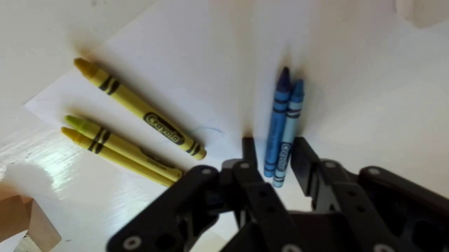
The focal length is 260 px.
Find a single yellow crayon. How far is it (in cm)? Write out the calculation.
Position in the image: (136, 106)
Opposite edges: (74, 59), (205, 156)
Apparent size = √((205 - 74)² + (156 - 59)²) = 163 px
Physical size ≈ 9.1 cm
Depth = focal length · physical size / apparent size = 260 · 9.1 / 163 = 14.5 cm
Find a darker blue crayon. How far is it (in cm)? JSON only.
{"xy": [276, 129], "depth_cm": 15.4}
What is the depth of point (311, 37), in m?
0.126
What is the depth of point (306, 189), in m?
0.143
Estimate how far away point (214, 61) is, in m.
0.130
